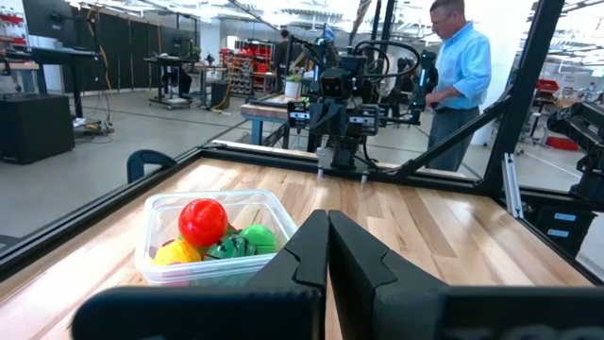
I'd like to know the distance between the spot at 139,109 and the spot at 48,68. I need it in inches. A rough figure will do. About 54 inches.
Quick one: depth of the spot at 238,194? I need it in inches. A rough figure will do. About 17 inches.
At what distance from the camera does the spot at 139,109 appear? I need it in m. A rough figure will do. About 4.97 metres.
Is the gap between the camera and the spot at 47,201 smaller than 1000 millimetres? No.
